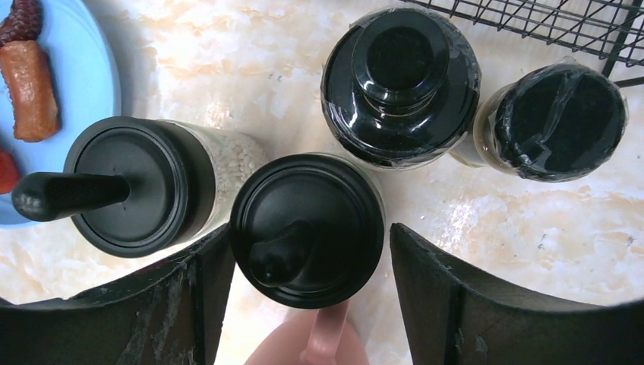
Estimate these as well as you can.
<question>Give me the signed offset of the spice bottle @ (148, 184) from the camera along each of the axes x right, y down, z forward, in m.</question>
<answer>(-0.071, 0.000, 0.134)</answer>
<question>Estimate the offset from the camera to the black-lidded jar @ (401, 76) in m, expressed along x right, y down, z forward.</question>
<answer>(0.020, -0.028, 0.084)</answer>
